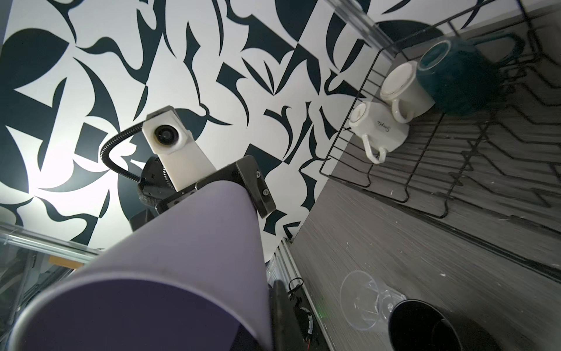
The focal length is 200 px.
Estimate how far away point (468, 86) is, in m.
0.303
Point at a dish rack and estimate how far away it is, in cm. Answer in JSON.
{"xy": [480, 163], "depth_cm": 32.2}
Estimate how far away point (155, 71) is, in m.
0.543
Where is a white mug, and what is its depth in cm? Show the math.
Position in the image: (382, 134)
Endpoints: (355, 108), (395, 148)
Span in pixels = √((395 - 355)² + (148 - 108)²) = 57 px
Physical span ≈ 12.2 cm
Depth = focal length · physical span / span in pixels = 200 · 12.2 / 57 = 42.8 cm
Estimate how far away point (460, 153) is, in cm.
34.1
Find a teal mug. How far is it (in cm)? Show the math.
Position in the image: (458, 76)
Endpoints: (453, 37), (497, 96)
Span in pixels = √((497 - 453)² + (96 - 37)²) = 74 px
Physical span ≈ 11.5 cm
Depth = focal length · physical span / span in pixels = 200 · 11.5 / 74 = 31.1 cm
